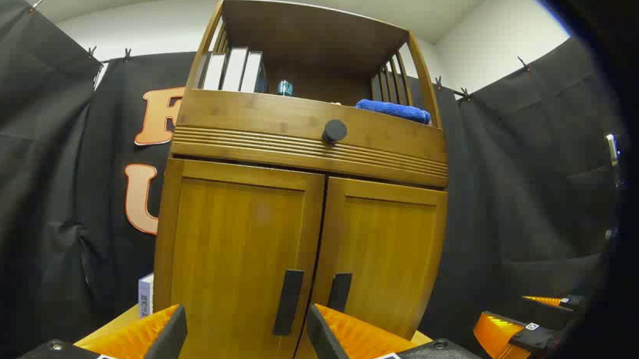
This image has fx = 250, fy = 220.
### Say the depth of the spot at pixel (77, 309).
52.3 centimeters

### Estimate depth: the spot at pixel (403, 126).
50.0 centimeters

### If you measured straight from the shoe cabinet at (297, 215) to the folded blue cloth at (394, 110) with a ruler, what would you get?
33.7 centimeters

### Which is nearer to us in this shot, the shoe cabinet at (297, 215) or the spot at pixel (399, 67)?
the shoe cabinet at (297, 215)

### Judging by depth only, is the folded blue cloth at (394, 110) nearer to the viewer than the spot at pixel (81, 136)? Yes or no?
yes

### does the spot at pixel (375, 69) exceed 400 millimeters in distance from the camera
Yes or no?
yes

